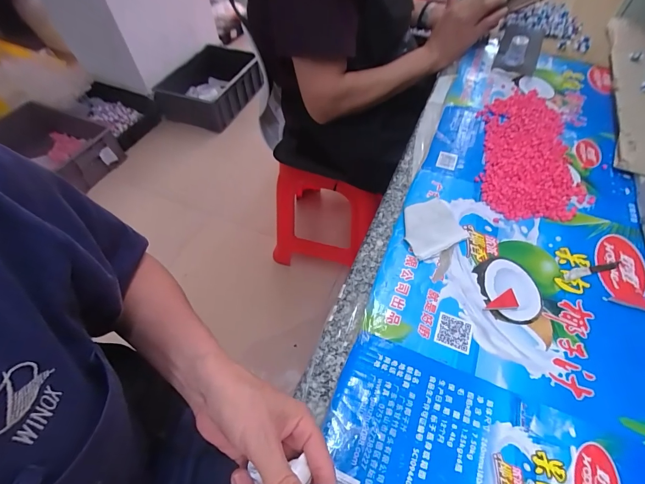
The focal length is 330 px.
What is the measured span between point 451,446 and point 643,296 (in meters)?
0.28

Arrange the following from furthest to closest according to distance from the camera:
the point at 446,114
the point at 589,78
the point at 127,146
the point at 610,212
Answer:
the point at 127,146 → the point at 589,78 → the point at 446,114 → the point at 610,212

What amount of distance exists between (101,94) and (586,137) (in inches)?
75.14

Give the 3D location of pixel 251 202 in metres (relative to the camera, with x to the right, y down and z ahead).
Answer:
(-0.343, -0.192, 1.593)

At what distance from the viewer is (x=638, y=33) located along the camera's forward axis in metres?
0.65

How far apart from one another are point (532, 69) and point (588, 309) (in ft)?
1.56

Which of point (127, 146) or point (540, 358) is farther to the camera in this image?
point (127, 146)

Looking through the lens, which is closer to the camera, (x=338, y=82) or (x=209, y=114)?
(x=338, y=82)

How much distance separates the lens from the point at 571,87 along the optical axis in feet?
1.93

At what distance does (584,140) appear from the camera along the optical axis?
0.50m

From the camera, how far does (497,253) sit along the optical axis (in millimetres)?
397

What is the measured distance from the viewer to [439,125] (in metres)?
0.53

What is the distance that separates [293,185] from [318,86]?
15.80 inches

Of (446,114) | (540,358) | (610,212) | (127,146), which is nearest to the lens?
(540,358)

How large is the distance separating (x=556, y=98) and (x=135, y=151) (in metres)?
1.61

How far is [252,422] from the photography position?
8.87 inches

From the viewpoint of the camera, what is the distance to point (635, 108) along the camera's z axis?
52.3 cm

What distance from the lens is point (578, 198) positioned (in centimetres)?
44.1

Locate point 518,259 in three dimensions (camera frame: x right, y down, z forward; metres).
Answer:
(0.232, 0.021, 0.391)

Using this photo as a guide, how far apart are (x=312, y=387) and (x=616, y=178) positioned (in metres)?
0.50

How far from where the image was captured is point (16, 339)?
174 millimetres

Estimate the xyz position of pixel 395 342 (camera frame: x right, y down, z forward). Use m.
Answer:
(0.074, 0.102, 0.338)

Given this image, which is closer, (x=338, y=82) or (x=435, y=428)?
(x=435, y=428)
